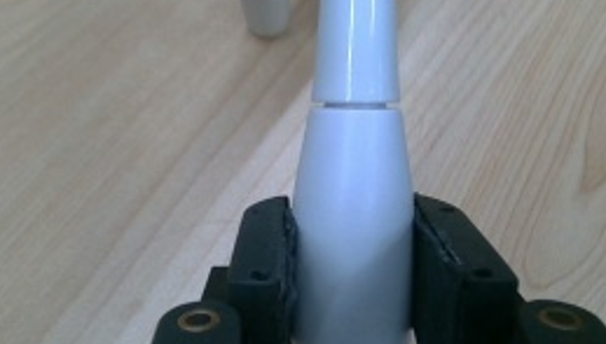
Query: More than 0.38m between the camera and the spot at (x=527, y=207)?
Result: No.
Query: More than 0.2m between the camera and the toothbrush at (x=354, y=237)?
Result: No.
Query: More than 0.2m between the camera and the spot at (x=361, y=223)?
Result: No.
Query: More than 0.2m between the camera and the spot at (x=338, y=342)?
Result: No.
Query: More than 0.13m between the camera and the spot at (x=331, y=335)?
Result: No.
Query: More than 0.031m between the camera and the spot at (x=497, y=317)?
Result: Yes.
